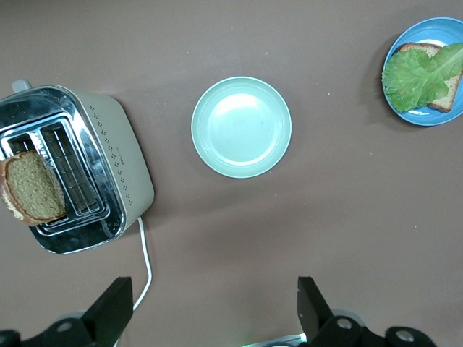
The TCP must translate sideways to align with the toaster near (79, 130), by 8 inches to the left.
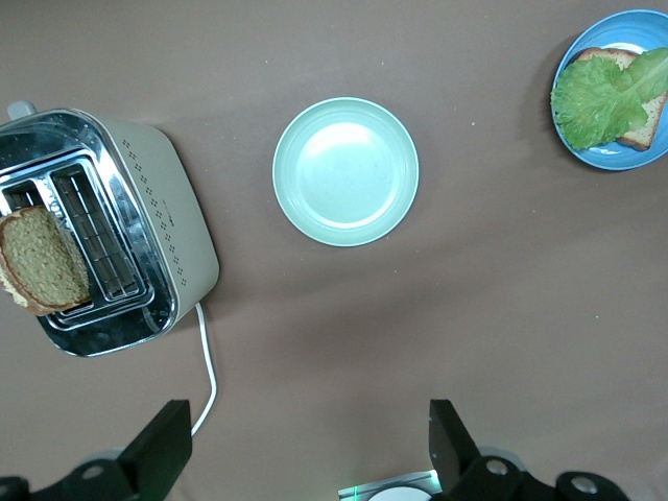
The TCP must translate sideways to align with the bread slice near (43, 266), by 11 inches to the left.
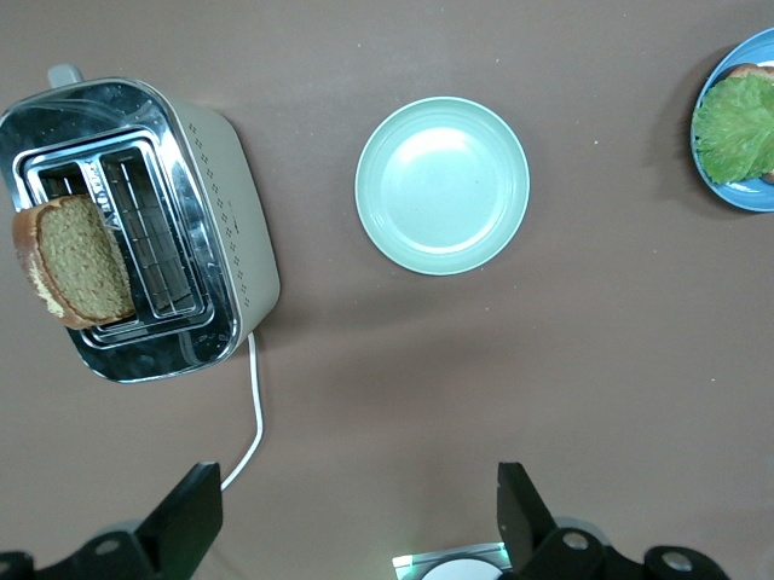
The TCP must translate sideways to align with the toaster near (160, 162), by 7 inches to the left.
